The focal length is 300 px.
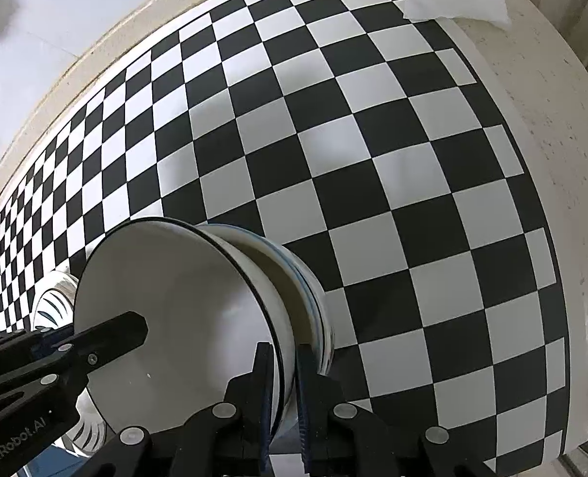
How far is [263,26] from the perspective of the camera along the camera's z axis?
0.240 meters

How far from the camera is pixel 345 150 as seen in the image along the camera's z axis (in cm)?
19.9

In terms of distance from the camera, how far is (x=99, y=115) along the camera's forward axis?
0.306 meters

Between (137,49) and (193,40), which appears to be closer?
(193,40)

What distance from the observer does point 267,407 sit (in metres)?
0.078

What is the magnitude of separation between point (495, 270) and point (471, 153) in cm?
7.9

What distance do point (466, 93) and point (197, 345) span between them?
249 mm

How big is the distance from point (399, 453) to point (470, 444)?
0.156 metres

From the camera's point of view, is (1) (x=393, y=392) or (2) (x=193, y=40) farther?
(2) (x=193, y=40)

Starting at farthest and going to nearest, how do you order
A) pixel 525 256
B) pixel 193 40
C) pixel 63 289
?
pixel 193 40 → pixel 63 289 → pixel 525 256

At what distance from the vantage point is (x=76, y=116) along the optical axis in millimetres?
332

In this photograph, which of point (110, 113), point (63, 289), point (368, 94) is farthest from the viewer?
point (110, 113)

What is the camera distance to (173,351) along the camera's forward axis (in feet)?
0.497

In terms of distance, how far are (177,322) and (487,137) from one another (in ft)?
0.763

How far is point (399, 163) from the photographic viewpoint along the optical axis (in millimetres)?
187

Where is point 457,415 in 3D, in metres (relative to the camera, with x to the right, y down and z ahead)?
(0.112, 0.113, 0.151)

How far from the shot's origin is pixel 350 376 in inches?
7.03

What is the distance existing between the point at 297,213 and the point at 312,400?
0.459 ft

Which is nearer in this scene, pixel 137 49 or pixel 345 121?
pixel 345 121

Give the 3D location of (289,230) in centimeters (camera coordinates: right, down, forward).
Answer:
(-0.3, -0.5, 20.5)

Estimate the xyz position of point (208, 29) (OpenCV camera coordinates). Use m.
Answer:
(-0.091, -0.238, 0.264)

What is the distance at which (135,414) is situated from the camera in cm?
12.0

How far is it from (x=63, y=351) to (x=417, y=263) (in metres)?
0.193
